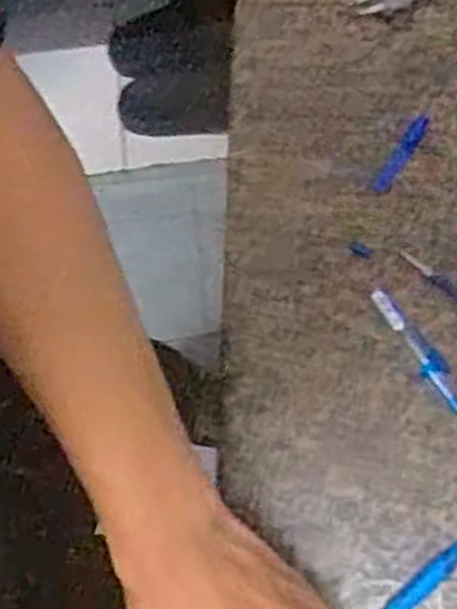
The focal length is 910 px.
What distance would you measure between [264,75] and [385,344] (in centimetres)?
18.9

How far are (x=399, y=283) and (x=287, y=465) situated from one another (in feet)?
0.399

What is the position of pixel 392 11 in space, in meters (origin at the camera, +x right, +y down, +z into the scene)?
(0.104, -0.186, 0.555)

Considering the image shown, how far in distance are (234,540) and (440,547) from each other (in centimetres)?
12.5

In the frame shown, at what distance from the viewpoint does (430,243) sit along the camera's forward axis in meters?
0.529

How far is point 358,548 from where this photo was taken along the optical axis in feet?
1.656

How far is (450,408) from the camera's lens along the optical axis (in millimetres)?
512

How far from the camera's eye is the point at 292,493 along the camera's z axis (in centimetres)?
51.6

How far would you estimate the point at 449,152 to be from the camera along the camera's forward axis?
54.1 centimetres

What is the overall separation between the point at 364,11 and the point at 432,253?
0.163 metres

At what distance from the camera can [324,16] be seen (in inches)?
22.43

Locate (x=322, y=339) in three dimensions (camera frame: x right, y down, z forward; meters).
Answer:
(0.055, 0.020, 0.531)

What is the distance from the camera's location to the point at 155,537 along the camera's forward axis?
1.408ft

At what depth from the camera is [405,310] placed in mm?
523

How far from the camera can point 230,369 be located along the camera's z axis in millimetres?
535

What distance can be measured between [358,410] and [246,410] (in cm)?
6.4

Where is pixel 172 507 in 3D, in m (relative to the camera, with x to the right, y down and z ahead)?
(-0.024, 0.091, 0.428)

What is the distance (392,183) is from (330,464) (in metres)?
0.170
